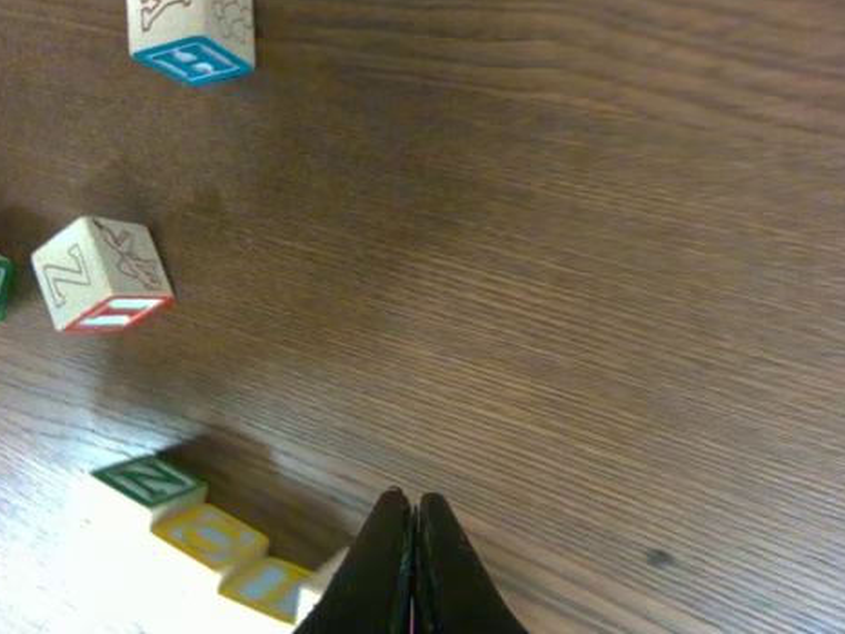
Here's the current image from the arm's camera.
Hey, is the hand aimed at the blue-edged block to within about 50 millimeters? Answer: no
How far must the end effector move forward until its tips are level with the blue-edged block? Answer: approximately 141 millimeters
